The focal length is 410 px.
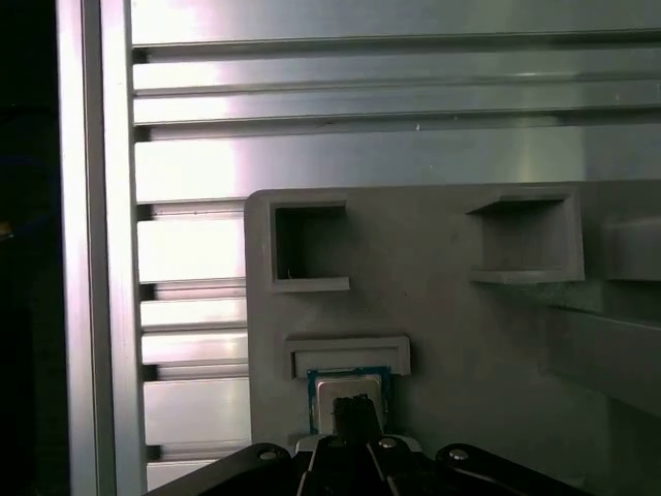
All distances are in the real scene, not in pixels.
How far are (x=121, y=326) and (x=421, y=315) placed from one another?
0.486ft

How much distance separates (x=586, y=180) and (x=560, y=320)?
75mm

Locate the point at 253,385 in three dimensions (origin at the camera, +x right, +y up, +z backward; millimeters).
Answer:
(-37, -64, -195)

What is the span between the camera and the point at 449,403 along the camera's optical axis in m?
0.20

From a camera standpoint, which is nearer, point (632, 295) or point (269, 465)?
point (269, 465)

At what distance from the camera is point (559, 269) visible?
16.3cm

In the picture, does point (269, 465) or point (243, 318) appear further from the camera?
point (243, 318)

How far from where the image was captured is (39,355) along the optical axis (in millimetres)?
1029

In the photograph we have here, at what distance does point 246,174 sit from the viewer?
20.4 centimetres

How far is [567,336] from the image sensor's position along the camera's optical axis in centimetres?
17.9

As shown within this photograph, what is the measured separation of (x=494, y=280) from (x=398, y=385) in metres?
0.07

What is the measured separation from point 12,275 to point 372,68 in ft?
3.90

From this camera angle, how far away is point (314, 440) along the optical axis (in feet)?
0.39

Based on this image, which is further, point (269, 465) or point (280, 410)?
point (280, 410)

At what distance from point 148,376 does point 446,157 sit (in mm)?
186

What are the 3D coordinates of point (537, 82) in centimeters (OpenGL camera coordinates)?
(10.7, 8.8, -20.8)

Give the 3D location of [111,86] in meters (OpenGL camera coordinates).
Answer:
(-0.111, 0.084, -0.204)

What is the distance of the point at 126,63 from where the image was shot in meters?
0.20

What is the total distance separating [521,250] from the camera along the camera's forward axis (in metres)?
0.20

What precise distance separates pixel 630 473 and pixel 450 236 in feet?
0.48

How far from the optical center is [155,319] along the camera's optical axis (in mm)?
202
